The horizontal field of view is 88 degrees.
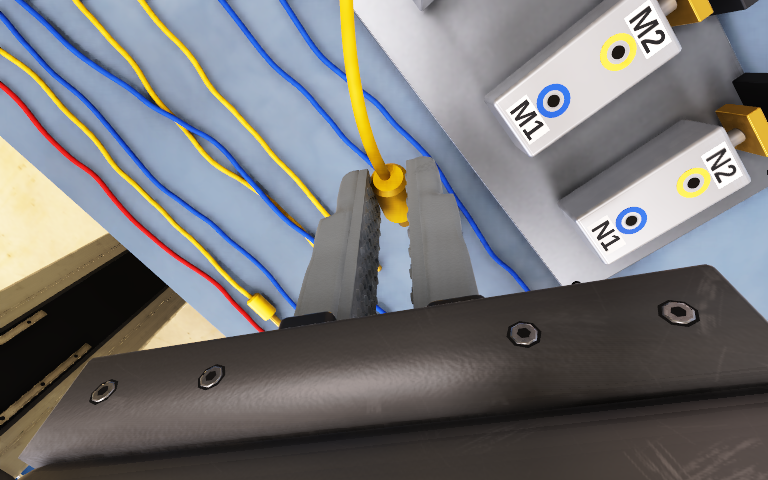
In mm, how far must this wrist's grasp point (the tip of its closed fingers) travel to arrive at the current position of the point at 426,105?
148

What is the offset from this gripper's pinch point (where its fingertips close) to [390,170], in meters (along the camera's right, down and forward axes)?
(-0.001, -0.005, -0.008)

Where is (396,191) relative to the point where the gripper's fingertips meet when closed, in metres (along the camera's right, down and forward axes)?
(0.001, 0.003, -0.011)

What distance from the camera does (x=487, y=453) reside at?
0.150 ft

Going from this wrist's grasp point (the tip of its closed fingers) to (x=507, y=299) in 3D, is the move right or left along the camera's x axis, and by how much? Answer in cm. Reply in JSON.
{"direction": "right", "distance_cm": 1.7}

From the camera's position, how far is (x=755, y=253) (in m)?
0.314

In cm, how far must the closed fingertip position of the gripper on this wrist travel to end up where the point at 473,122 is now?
15.4

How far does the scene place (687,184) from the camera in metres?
0.246

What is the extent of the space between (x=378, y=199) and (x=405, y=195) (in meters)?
0.010

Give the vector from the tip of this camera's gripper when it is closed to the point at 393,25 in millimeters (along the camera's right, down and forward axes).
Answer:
(3, -119, 108)

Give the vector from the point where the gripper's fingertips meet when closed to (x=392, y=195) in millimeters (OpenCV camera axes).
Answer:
(0, 4, -11)

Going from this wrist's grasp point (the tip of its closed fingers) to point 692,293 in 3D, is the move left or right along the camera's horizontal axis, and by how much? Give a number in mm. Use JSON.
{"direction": "right", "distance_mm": 41}

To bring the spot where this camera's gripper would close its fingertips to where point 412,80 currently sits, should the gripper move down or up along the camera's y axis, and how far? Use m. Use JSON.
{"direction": "up", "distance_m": 0.089}

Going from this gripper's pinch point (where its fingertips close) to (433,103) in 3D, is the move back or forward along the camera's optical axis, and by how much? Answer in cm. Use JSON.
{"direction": "forward", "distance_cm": 12.5}

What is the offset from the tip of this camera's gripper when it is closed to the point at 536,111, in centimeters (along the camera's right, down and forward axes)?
(8.7, -5.6, 8.5)

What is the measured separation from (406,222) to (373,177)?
33mm

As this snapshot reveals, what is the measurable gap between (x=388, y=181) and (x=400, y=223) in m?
0.033

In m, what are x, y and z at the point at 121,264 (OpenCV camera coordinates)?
(-0.517, 0.048, 0.786)

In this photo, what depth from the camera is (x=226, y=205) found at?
33.2 centimetres

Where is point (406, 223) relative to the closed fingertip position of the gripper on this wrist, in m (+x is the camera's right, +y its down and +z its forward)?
(0.006, 0.013, 0.019)
